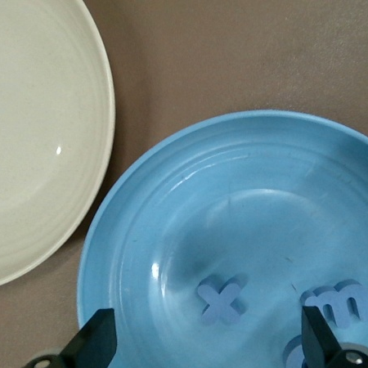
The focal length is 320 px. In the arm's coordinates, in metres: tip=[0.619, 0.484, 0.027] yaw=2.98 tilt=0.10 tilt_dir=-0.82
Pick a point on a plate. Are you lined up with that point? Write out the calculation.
Plate: pixel (276, 189)
Spot straight below the gripper: (211, 302)
Gap right in the picture ≈ 0.037 m
Gap up in the picture ≈ 0.063 m
Picture right, in the arm's axes = (cos(yaw), sin(yaw)) = (cos(2.98), sin(2.98)) = (-0.987, 0.161)
Picture up, in the arm's axes = (-sin(yaw), cos(yaw)) = (-0.161, -0.987)
Move = gap right * picture right + gap up * picture up = 0.037 * (-0.987, 0.161) + 0.063 * (-0.161, -0.987) = (-0.047, -0.056) m
New position = tip + move = (0.619, 0.484) + (-0.047, -0.056) = (0.572, 0.428) m
Length of the move = sqrt((-0.047)^2 + (-0.056)^2) = 0.073 m
Lined up (within 0.02 m)? 0.073 >= 0.02, so no
